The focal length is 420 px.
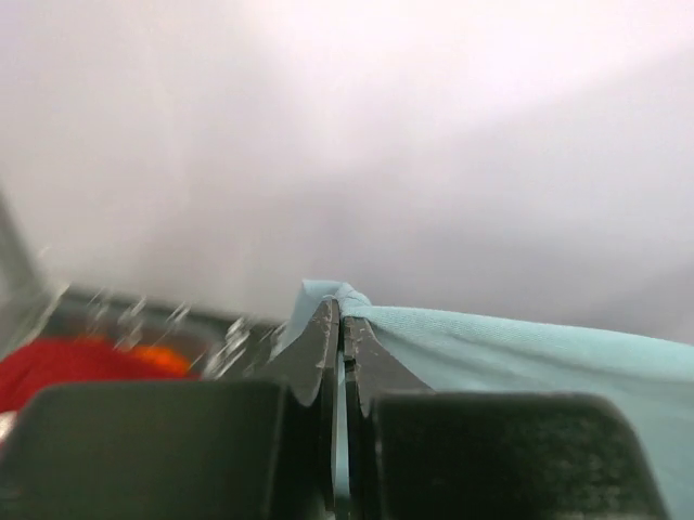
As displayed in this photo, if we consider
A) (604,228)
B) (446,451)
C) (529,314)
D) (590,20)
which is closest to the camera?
(446,451)

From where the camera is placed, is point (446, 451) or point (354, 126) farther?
point (354, 126)

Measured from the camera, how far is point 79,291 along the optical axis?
631 millimetres

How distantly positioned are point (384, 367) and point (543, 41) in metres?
0.371

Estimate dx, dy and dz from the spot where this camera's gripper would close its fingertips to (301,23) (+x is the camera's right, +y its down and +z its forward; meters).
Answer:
(-0.037, -0.220, 0.201)

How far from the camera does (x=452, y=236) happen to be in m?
0.533

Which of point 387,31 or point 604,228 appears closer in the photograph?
point 387,31

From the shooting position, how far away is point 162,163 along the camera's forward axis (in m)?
0.464

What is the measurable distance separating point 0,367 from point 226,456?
604 mm

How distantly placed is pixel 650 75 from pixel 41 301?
0.769 meters

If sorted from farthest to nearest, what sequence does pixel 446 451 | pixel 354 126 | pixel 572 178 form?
1. pixel 572 178
2. pixel 354 126
3. pixel 446 451

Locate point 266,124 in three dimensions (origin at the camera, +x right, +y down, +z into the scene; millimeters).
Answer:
(-83, -140, 423)

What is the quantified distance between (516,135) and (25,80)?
1.567 feet

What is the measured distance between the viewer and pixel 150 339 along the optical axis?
0.605 meters

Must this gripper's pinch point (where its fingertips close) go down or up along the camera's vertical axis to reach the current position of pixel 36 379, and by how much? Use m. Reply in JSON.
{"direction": "down", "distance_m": 0.111}

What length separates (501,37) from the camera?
0.352 m

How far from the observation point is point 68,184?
49.4 centimetres

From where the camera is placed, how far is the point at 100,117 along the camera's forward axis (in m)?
0.424

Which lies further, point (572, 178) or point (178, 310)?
point (178, 310)

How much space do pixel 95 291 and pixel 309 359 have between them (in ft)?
2.168

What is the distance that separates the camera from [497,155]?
1.442 ft

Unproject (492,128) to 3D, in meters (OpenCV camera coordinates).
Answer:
(0.142, -0.134, 0.416)

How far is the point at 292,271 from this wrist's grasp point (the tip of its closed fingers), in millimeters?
455

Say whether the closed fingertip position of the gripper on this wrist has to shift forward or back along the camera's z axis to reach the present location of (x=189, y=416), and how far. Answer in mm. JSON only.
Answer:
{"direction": "back", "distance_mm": 117}

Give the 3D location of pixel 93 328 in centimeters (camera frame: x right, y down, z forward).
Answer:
(-36.3, 9.3, 59.7)

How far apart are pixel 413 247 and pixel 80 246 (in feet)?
1.491

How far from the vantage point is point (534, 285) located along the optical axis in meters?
0.600
